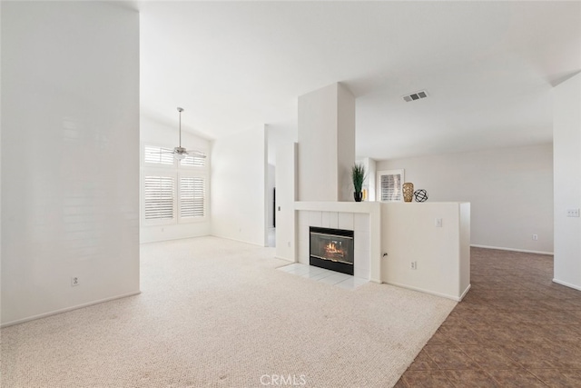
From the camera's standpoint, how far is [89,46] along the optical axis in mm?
2971

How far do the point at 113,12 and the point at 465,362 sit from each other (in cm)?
526

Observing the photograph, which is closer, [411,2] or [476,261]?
[411,2]

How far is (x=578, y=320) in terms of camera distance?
8.63 feet

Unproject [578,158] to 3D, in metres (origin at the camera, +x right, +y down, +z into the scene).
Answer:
(4.04, -0.50, 3.47)

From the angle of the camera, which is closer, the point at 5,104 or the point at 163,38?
the point at 5,104

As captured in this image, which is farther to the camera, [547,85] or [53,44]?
[547,85]

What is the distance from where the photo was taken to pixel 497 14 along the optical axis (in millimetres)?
2598

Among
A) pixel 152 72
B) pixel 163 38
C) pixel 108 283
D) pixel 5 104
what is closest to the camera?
pixel 5 104

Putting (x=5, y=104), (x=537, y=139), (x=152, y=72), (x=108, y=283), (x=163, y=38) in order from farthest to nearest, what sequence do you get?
(x=537, y=139) → (x=152, y=72) → (x=163, y=38) → (x=108, y=283) → (x=5, y=104)

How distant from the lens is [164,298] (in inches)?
123

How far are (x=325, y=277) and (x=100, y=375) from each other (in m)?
2.92

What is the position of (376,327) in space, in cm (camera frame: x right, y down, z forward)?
(84, 131, 243)

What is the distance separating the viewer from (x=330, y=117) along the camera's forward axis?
4301 mm

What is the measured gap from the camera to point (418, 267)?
342cm

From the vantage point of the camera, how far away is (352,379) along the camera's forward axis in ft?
5.67

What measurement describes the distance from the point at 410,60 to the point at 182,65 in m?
3.70

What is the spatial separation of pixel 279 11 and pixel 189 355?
364cm

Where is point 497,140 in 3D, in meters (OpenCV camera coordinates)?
(4.97, -1.29, 5.96)

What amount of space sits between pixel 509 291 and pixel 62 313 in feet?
18.4

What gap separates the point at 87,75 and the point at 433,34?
4144 millimetres

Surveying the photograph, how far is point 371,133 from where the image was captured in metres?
6.23

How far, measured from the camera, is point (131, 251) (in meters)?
3.24
